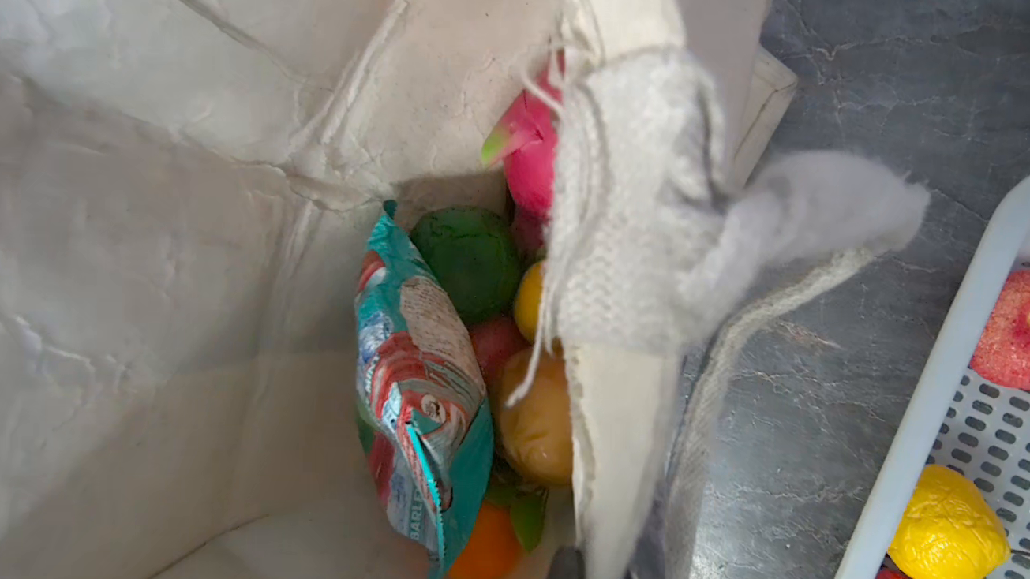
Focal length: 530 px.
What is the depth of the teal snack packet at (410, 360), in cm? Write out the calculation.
Real size ≈ 14.3 cm
Edges: (377, 223), (458, 556)
Size in the image = √((458 - 377)² + (556 - 223)²) = 343 px
Depth = focal length × real size / size in the image = 530 × 14.3 / 343 = 22.1 cm
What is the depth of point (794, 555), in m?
0.33
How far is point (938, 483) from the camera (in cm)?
27.3
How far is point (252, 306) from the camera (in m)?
0.24
